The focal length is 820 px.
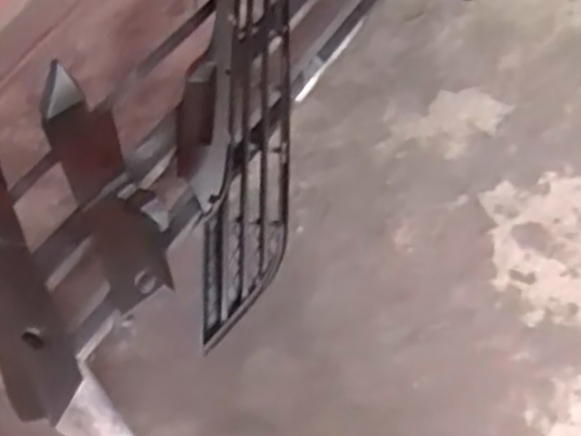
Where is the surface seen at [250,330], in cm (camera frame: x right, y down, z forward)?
(-7.2, 20.0, 148.9)

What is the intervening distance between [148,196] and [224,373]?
453 millimetres

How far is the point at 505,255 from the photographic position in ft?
4.950

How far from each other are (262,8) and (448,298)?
0.608 metres

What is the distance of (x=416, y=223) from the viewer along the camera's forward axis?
1571 millimetres

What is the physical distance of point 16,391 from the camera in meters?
1.013

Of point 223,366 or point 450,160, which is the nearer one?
point 223,366

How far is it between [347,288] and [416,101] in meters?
0.416

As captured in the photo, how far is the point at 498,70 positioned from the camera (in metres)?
1.706

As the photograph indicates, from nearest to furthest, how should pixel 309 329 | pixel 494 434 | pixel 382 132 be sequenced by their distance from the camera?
pixel 494 434 < pixel 309 329 < pixel 382 132

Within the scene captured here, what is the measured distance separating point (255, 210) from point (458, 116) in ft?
2.104

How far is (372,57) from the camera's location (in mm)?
1796

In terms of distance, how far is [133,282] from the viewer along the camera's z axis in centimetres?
109.0

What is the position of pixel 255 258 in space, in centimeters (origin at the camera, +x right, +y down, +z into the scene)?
(-4.9, 5.5, 115.8)

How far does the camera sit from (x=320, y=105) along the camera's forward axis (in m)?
1.731

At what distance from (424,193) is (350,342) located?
1.121 feet

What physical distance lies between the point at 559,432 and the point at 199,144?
0.737 m

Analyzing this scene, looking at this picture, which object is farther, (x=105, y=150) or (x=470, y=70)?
(x=470, y=70)

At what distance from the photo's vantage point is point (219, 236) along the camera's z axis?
1.157 meters

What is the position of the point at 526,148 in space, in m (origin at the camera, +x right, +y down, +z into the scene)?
(0.476, -0.140, 1.638)

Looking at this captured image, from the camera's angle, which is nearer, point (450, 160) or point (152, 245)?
point (152, 245)

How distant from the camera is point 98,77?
177.5 cm

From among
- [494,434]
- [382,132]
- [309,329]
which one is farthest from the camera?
[382,132]
